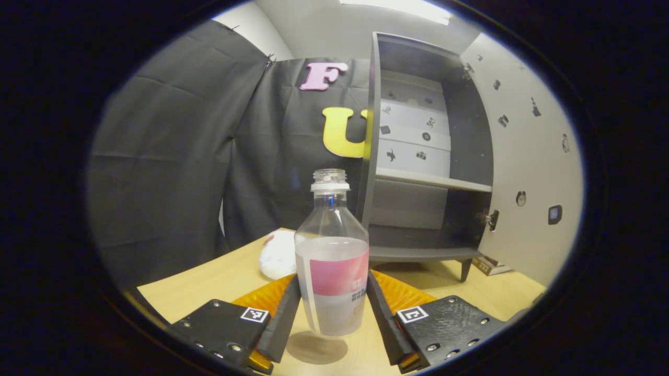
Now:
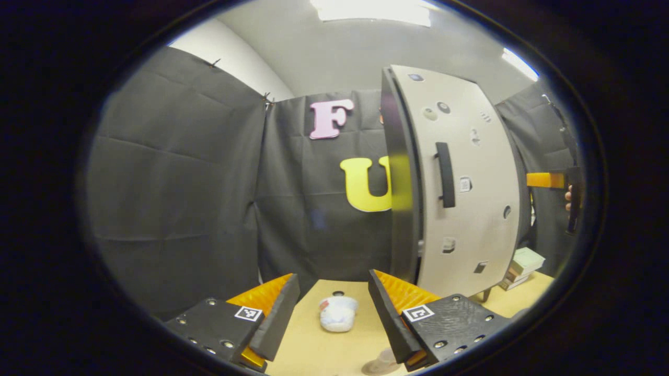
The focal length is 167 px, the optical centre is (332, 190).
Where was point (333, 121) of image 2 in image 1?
[325, 77]
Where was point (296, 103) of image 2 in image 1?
[295, 63]
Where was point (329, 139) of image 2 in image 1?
[317, 91]
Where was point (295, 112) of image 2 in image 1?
[291, 69]
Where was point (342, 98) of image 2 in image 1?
[338, 62]
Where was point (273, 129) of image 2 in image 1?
[267, 81]
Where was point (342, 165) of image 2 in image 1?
[324, 111]
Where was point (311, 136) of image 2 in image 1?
[301, 87]
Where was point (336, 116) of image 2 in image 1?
[329, 74]
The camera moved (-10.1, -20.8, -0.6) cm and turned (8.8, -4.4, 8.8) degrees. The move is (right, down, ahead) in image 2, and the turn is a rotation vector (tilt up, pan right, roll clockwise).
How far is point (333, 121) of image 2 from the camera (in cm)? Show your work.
Match in image 1: (325, 77)
Lens distortion: too large to triangulate
Estimated depth ≈ 106.8 cm
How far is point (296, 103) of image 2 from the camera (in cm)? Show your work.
Match in image 1: (295, 63)
Lens distortion: too large to triangulate
Estimated depth ≈ 115.4 cm
